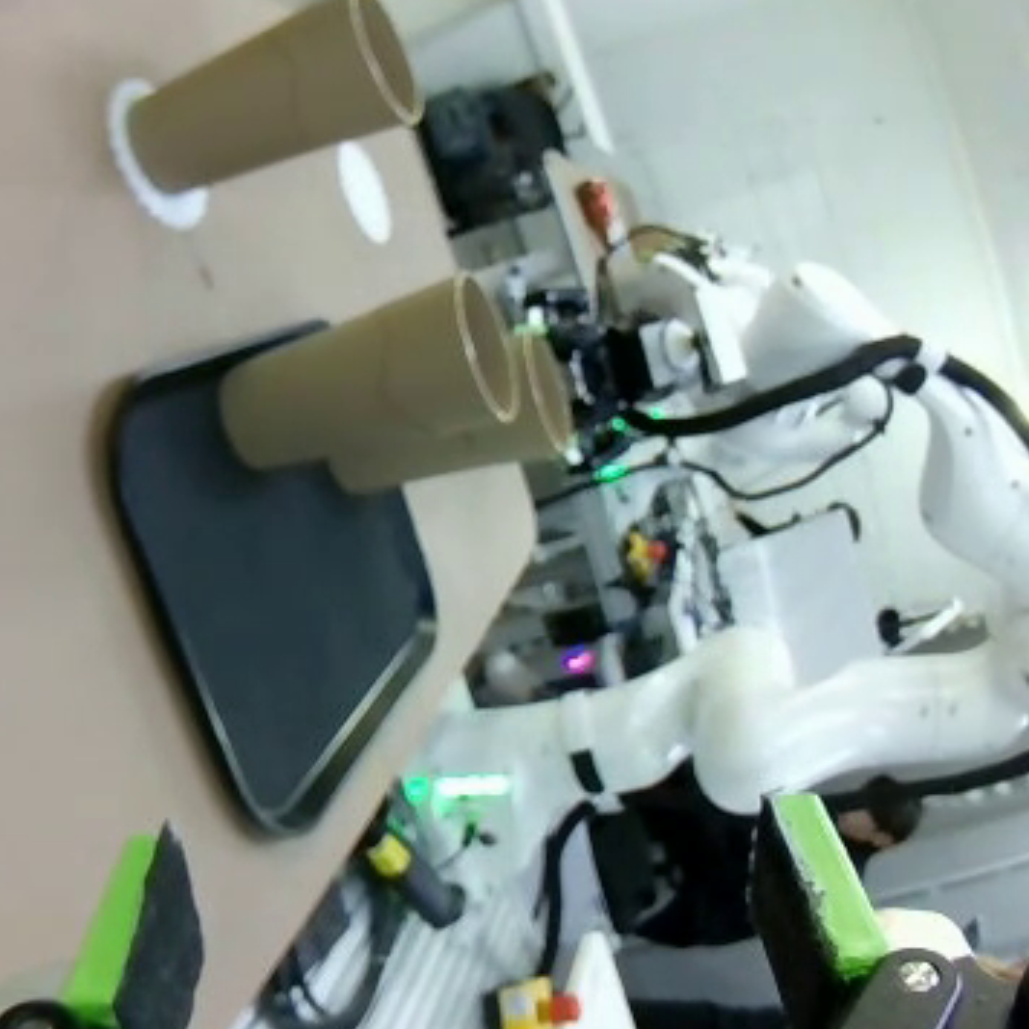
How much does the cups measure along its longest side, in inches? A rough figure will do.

7

